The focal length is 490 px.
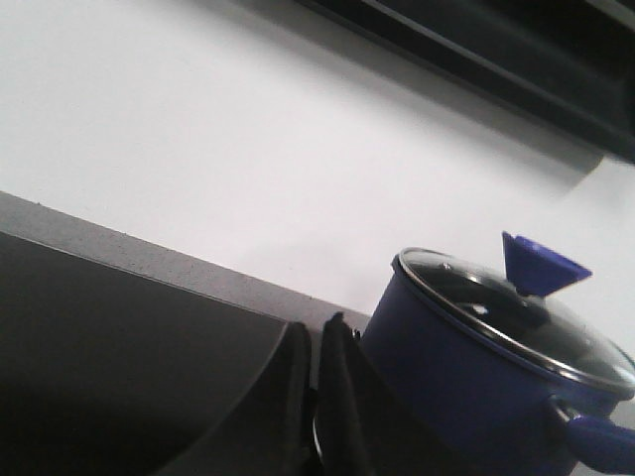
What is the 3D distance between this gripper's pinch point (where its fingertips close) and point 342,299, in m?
0.505

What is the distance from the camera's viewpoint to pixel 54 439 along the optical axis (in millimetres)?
276

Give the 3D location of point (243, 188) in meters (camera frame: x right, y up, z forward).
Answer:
(-0.085, 0.033, 0.554)

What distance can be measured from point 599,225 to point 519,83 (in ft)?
0.836

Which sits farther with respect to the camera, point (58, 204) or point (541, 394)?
point (58, 204)

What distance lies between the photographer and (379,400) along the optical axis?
7.9cm

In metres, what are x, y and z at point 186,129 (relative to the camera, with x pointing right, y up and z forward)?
(-0.141, 0.095, 0.525)

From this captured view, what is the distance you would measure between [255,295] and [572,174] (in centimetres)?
41.3

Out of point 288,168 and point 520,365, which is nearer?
point 520,365

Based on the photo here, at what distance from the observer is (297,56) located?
20.46 inches

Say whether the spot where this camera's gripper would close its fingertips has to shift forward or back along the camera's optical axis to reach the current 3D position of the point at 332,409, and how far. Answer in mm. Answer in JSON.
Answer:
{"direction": "back", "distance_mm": 31}

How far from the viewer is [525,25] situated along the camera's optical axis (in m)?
0.524

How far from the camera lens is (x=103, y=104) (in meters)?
0.505

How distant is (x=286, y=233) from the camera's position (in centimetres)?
57.9

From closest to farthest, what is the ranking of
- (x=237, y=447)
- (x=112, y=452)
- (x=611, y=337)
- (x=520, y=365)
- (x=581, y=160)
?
(x=237, y=447), (x=520, y=365), (x=112, y=452), (x=581, y=160), (x=611, y=337)

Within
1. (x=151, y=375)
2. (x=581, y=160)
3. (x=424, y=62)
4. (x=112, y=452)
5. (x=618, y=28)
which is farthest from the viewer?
(x=581, y=160)

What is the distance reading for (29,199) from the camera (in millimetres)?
526

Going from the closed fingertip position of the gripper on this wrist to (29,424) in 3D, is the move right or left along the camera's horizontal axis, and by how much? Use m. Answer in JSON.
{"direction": "left", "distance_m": 0.163}

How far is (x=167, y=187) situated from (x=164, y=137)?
5.6cm

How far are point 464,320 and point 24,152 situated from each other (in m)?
0.467

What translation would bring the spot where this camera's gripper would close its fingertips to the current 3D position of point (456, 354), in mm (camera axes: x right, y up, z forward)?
(79, -45, 164)

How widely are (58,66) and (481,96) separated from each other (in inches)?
17.10

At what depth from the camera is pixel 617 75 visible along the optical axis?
55.8 cm

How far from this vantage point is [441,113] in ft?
1.843

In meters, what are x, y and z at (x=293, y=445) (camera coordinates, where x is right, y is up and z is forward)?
(-0.003, -0.030, 0.065)

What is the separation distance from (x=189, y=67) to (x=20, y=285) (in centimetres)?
25.9
